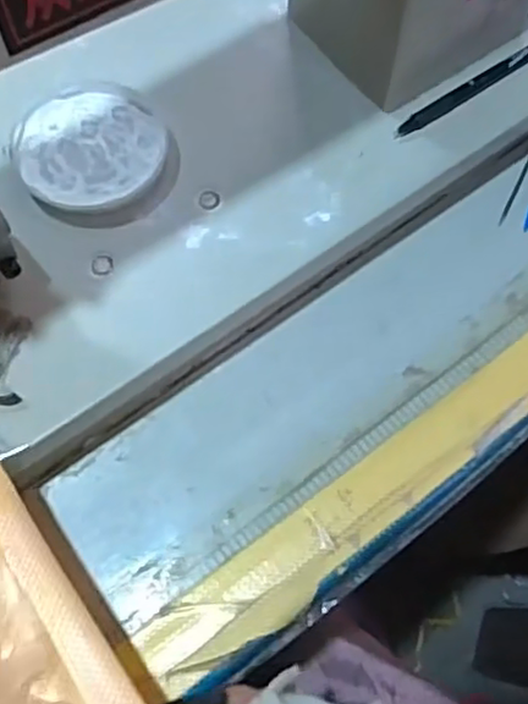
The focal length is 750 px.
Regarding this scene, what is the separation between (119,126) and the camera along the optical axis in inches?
18.46

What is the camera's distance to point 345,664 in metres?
0.528

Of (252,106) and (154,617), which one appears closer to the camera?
(154,617)

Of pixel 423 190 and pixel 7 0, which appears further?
pixel 423 190

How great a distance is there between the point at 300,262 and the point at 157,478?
0.498 feet

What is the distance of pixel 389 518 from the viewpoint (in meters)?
0.433

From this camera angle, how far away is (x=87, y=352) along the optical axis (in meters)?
0.413

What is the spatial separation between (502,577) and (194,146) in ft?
2.880

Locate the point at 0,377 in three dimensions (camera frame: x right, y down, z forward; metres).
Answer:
(-0.139, 0.013, 0.405)

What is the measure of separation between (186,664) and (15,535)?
4.51 inches

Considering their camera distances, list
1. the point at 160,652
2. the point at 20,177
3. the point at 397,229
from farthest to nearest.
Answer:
1. the point at 397,229
2. the point at 20,177
3. the point at 160,652

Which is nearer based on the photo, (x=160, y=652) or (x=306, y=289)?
(x=160, y=652)

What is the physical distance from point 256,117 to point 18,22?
22.3 centimetres

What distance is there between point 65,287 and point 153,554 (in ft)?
0.519

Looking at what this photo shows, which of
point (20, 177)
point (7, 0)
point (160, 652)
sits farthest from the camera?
point (20, 177)

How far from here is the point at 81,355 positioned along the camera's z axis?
41.2cm

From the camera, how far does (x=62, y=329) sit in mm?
417

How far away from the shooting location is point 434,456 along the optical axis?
443 mm

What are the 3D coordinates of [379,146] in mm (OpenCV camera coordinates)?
(73, -129, 467)

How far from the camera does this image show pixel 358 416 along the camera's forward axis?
1.488ft

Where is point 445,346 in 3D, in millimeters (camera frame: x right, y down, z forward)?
(116, -4, 476)

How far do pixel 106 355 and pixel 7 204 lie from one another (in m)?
0.113

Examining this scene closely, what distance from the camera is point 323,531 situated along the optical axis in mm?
428
